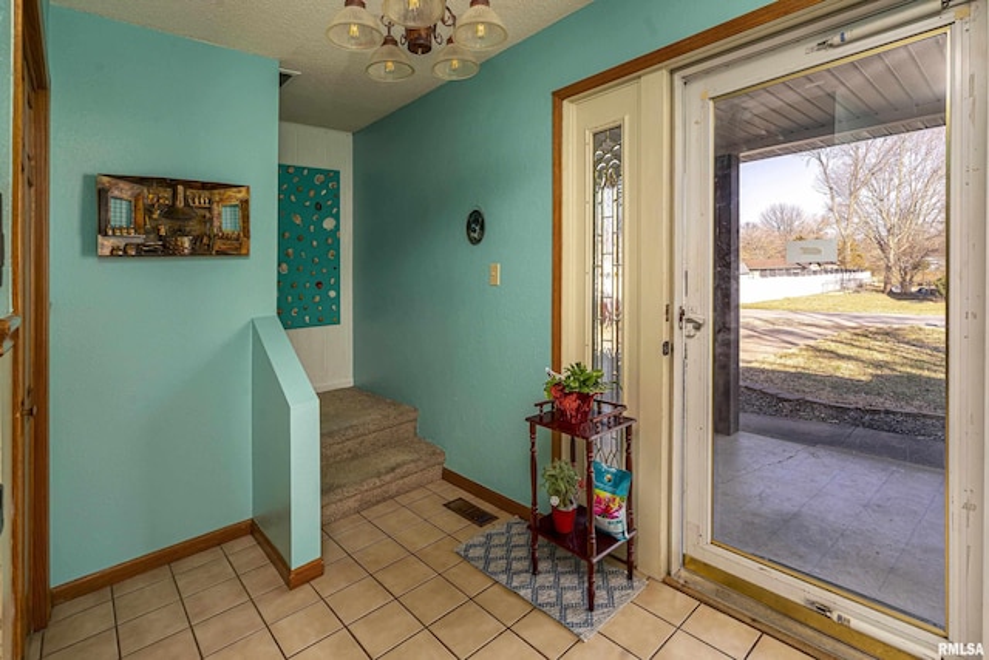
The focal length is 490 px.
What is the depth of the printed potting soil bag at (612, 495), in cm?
211.1
